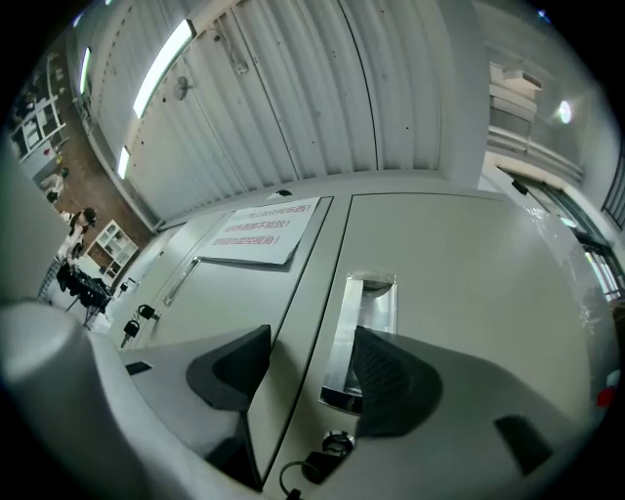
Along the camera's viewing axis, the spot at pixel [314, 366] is 9.2 cm out.
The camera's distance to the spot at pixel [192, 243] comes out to 30.6 cm.
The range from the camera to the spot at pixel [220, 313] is 14.6 cm.
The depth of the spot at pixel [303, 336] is 11.0 cm.
